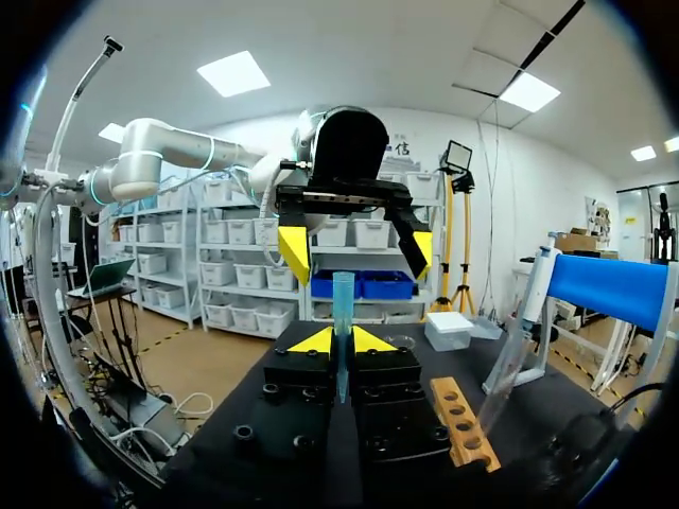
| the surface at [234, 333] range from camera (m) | 2.07 |
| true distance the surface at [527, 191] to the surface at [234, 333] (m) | 3.98 |
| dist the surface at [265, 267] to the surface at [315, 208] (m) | 1.90 |
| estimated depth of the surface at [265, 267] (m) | 1.97 |
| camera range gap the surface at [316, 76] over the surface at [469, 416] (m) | 1.58 |
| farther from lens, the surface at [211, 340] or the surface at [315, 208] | surface at [211, 340] |
